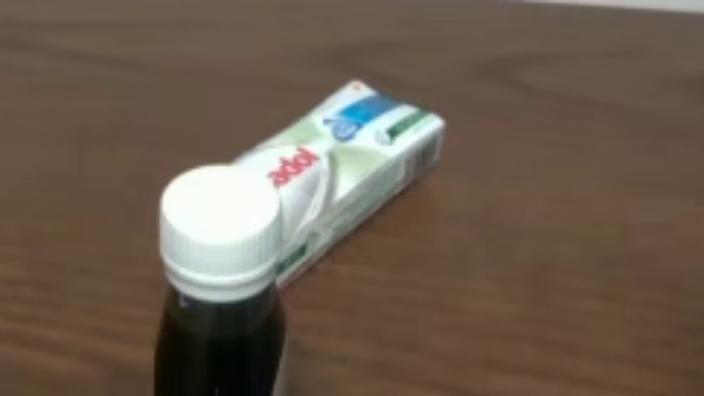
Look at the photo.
1. Is the white cap @ (225, 231) too wide for the fingers, given they open to 60 mm?
A. No
B. Yes
A
2. Which way in the image, up or down, should the robot move the white cap @ (225, 231) to put it at the dark bottle @ (225, 318)?
A. down
B. up
A
